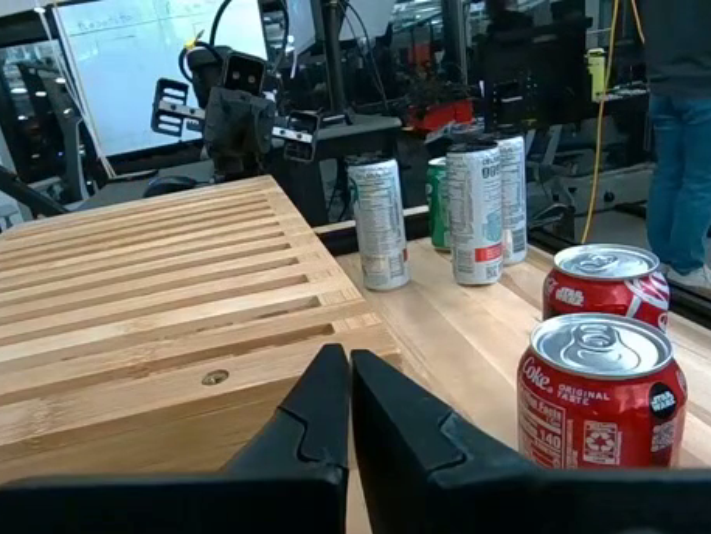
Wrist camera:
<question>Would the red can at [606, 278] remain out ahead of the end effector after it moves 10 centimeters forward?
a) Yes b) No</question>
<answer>a</answer>
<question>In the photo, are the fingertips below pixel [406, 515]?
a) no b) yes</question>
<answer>a</answer>
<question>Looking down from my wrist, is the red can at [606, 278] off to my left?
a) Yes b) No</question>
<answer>b</answer>
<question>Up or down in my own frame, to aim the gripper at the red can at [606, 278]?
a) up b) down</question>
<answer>b</answer>
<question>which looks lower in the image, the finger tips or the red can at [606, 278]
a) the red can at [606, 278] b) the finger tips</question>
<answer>b</answer>
